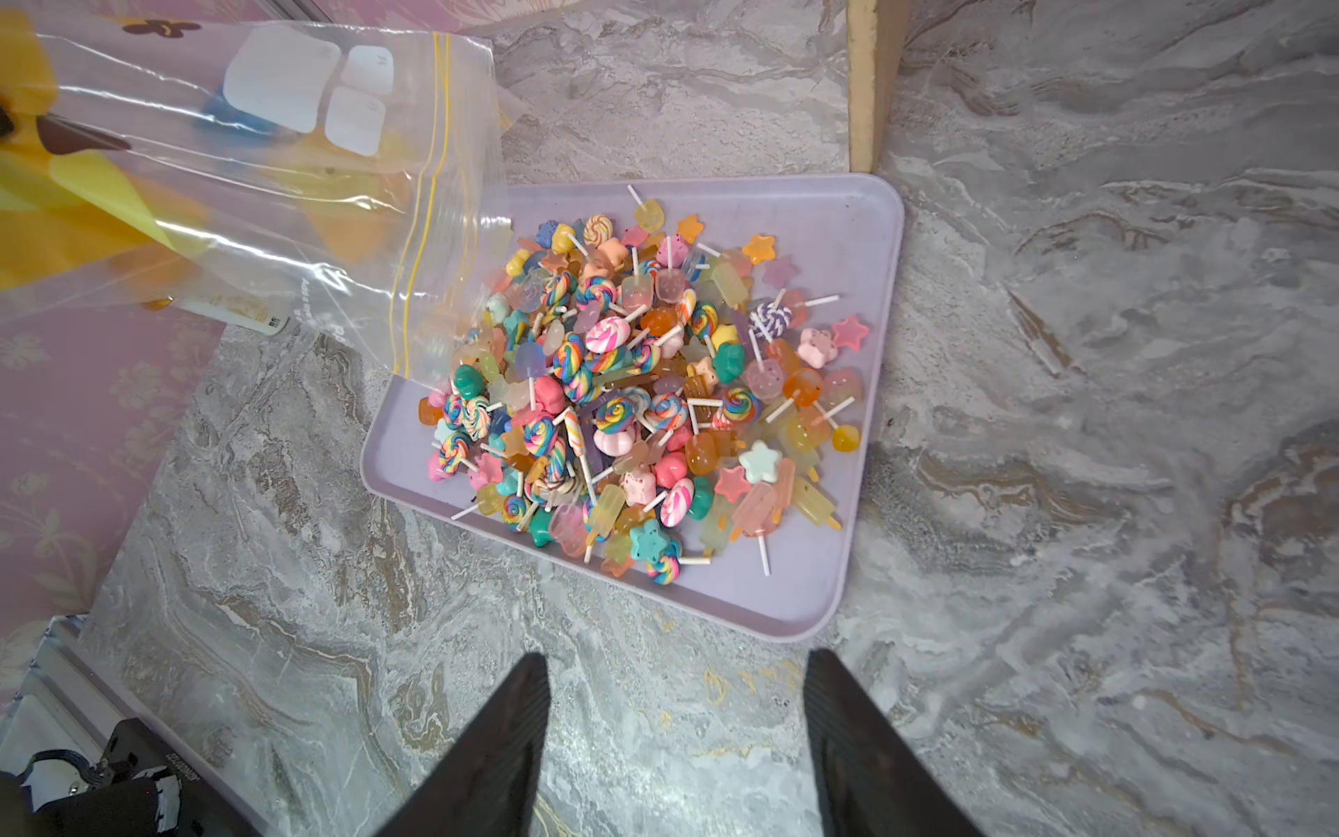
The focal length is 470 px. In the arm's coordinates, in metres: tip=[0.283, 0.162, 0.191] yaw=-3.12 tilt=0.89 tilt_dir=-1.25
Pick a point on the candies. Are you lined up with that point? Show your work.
Candies: at (638, 390)
Where the gripper would land, going straight down: (783, 637)
Offset right in the picture ≈ -0.076 m
Offset up in the picture ≈ 0.130 m
Picture right, in the arm's axes = (cos(yaw), sin(yaw)) = (cos(-3.12), sin(-3.12)) = (-1.000, -0.022)
Picture up, in the arm's axes = (-sin(yaw), cos(yaw)) = (0.022, -1.000)
Move = offset right * picture right + offset up * picture up = -0.076 * (-1.000, -0.022) + 0.130 * (0.022, -1.000) = (0.079, -0.128) m
New position = tip + move = (0.283, 0.162) + (0.079, -0.128) = (0.362, 0.034) m
Distance to move = sqrt(0.079^2 + (-0.128)^2) = 0.150 m
Lined up (within 0.02 m)? 0.150 >= 0.02, so no
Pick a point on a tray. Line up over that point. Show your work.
Tray: at (782, 588)
Where the gripper would land, going straight down: (783, 637)
Offset right in the picture ≈ -0.001 m
Offset up in the picture ≈ 0.022 m
Picture right, in the arm's axes = (cos(yaw), sin(yaw)) = (cos(-3.12), sin(-3.12)) = (-1.000, -0.022)
Picture up, in the arm's axes = (-sin(yaw), cos(yaw)) = (0.022, -1.000)
Move = offset right * picture right + offset up * picture up = -0.001 * (-1.000, -0.022) + 0.022 * (0.022, -1.000) = (0.001, -0.022) m
New position = tip + move = (0.283, 0.162) + (0.001, -0.022) = (0.284, 0.140) m
Distance to move = sqrt(0.001^2 + (-0.022)^2) = 0.022 m
Lined up already (within 0.02 m)? 0.022 >= 0.02, so no
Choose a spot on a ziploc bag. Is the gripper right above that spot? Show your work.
Ziploc bag: at (253, 182)
Where the gripper would land, going straight down: (783, 637)
Offset right in the picture ≈ -0.169 m
Offset up in the picture ≈ 0.157 m
Picture right, in the arm's axes = (cos(yaw), sin(yaw)) = (cos(-3.12), sin(-3.12)) = (-1.000, -0.022)
Picture up, in the arm's axes = (-sin(yaw), cos(yaw)) = (0.022, -1.000)
Move = offset right * picture right + offset up * picture up = -0.169 * (-1.000, -0.022) + 0.157 * (0.022, -1.000) = (0.172, -0.153) m
New position = tip + move = (0.283, 0.162) + (0.172, -0.153) = (0.455, 0.009) m
Distance to move = sqrt(0.172^2 + (-0.153)^2) = 0.230 m
Lined up (within 0.02 m)? 0.230 >= 0.02, so no
